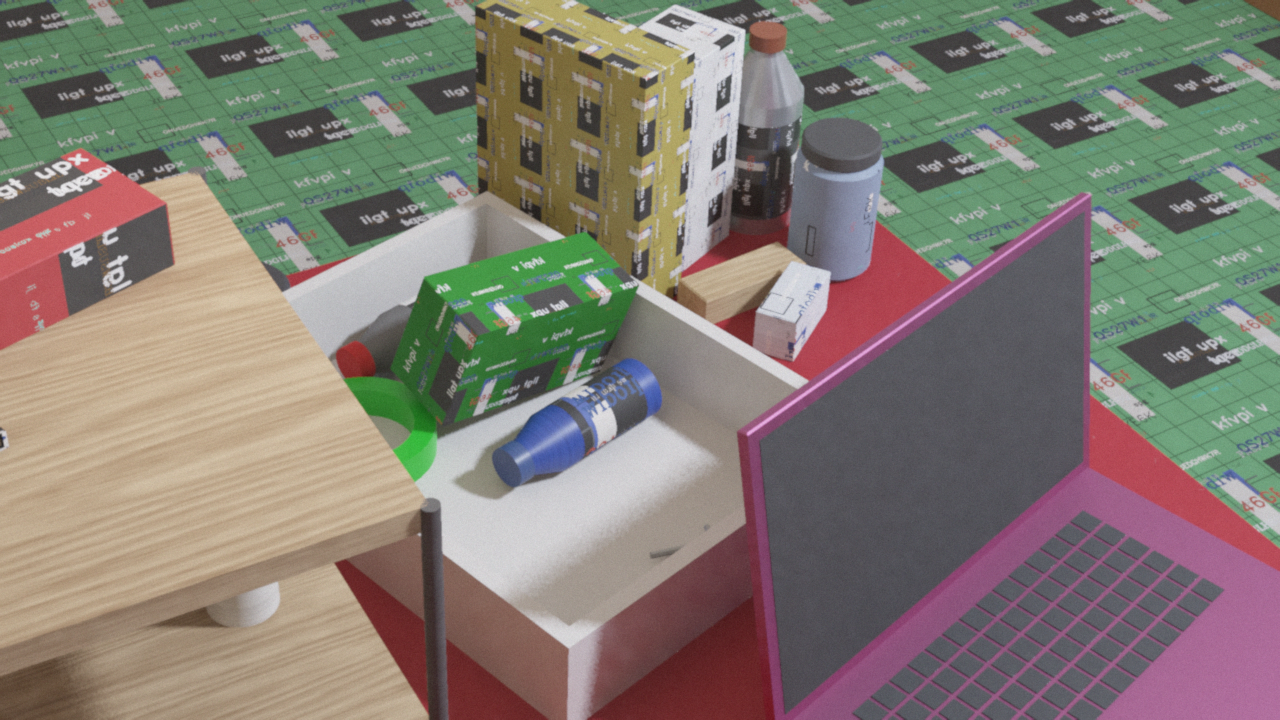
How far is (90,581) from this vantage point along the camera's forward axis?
2.672 ft

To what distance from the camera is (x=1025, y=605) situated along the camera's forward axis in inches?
49.62

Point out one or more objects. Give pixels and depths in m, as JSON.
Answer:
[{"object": "laptop", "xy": [987, 528], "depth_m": 1.290}, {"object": "jar", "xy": [836, 196], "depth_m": 1.510}]

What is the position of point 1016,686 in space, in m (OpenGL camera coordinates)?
(0.237, -0.205, -1.203)

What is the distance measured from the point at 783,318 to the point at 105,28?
8.864ft

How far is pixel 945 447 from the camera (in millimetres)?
1220

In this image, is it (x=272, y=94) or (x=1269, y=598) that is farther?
(x=272, y=94)

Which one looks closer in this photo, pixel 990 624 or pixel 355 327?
pixel 990 624

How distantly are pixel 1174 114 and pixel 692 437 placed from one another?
2.566m

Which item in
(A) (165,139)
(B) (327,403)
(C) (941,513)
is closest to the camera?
(B) (327,403)

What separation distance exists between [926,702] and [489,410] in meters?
0.407

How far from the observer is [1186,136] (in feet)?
11.937

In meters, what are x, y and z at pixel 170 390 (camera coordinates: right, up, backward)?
(-0.225, -0.015, -0.918)

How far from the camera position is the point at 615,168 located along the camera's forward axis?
143.9 cm

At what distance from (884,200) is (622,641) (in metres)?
2.335

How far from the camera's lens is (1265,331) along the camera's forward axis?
3148 millimetres

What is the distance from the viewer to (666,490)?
135.2cm

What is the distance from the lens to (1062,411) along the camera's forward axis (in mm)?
1323
